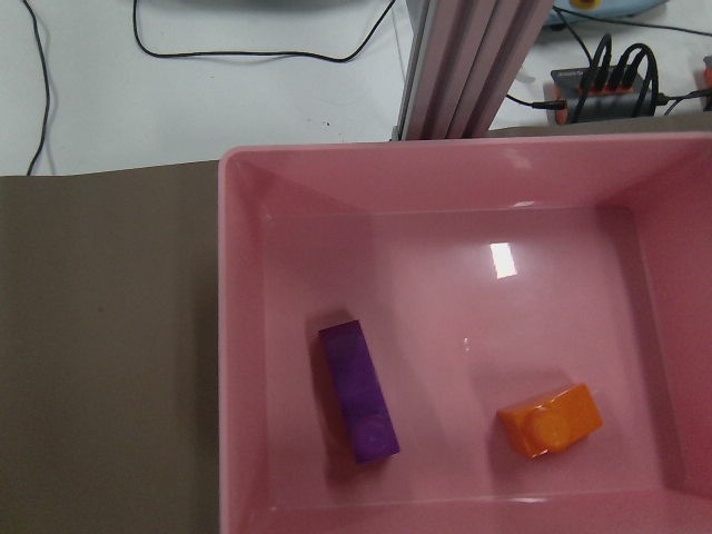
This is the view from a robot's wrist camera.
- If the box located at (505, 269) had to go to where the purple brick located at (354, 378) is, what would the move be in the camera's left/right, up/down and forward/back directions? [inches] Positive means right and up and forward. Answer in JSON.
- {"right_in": -4.7, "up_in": -3.2, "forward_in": -1.1}
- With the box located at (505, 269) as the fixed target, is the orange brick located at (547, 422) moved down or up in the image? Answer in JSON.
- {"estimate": "up"}
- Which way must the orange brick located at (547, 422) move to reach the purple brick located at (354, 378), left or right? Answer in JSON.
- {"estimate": "left"}
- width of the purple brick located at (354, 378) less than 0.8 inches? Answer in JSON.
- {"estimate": false}
